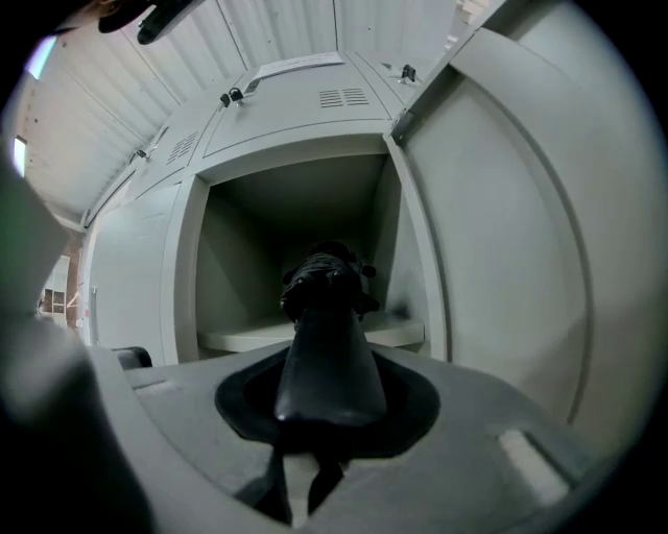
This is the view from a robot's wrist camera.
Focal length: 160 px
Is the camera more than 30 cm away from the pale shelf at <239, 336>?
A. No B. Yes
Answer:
A.
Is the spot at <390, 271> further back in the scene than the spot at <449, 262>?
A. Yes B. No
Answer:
A.
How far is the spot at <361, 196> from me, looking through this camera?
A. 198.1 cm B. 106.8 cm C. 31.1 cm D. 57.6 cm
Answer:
C.
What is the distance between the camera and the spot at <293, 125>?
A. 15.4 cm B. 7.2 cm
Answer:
A.
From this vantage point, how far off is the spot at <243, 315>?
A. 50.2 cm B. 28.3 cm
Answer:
B.
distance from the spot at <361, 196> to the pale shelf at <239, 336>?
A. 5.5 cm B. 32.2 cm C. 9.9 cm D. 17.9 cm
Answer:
B.
